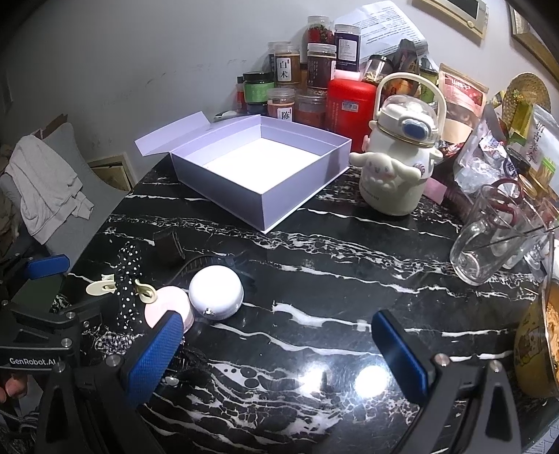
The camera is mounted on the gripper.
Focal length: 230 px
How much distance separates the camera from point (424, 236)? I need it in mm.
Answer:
275 millimetres
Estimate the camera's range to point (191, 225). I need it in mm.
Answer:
296 millimetres
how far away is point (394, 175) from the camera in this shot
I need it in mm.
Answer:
234 millimetres
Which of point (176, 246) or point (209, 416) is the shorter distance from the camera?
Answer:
Point (209, 416)
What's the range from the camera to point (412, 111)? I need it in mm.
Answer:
203 millimetres
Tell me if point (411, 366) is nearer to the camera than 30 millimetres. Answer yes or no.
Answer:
No
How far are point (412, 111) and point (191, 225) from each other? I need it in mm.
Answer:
319 millimetres
